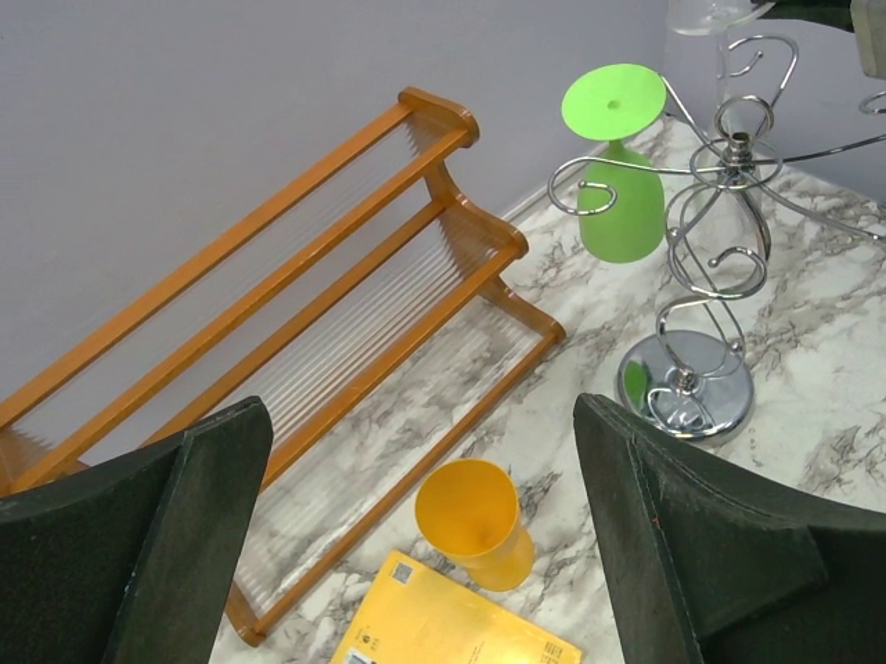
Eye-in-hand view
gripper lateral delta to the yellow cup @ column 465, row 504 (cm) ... right 2.5
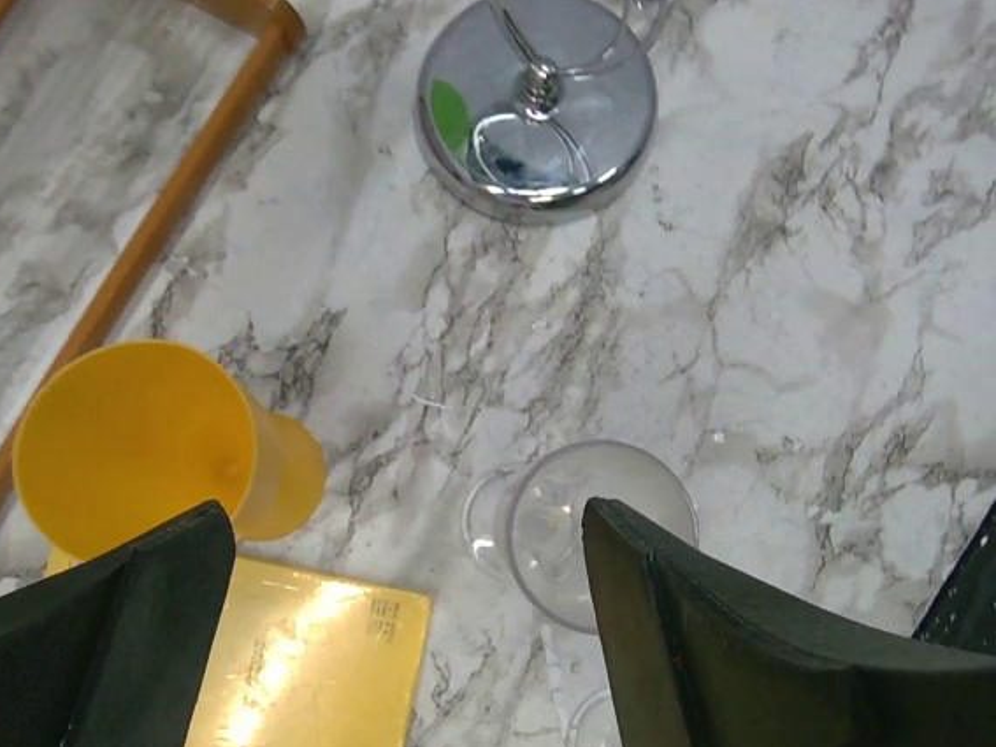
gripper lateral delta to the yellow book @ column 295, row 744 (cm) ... left 7.1
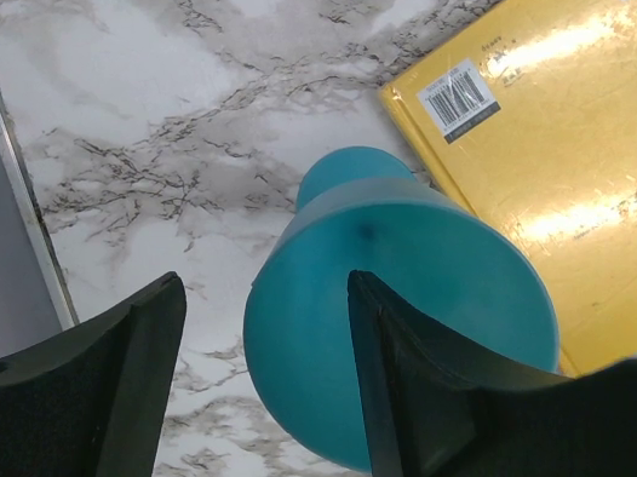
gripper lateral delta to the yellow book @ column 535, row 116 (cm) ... right 13.9
